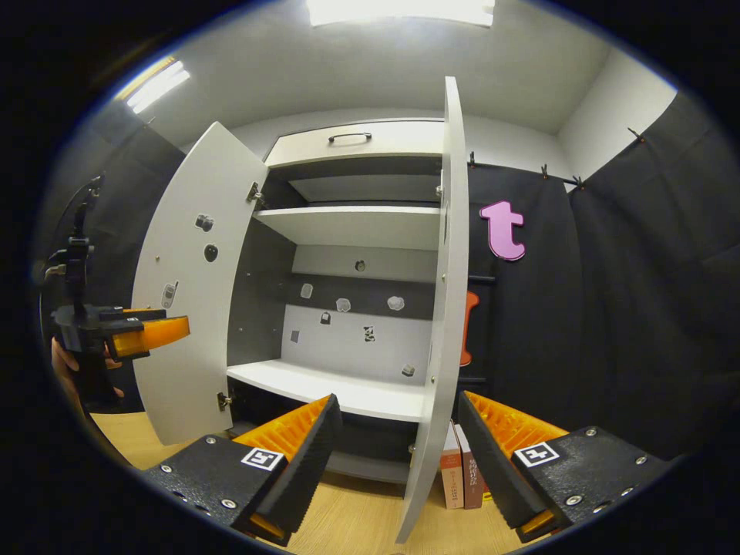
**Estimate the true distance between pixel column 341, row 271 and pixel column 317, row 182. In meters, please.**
0.321 m

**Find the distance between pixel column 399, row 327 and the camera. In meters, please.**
0.693 m

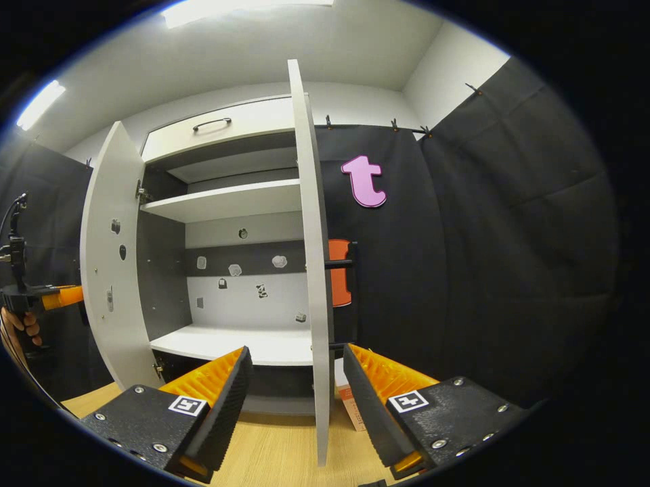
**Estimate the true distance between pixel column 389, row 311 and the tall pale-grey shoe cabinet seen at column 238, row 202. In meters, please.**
0.753 m

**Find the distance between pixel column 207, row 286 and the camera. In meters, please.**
0.674 m

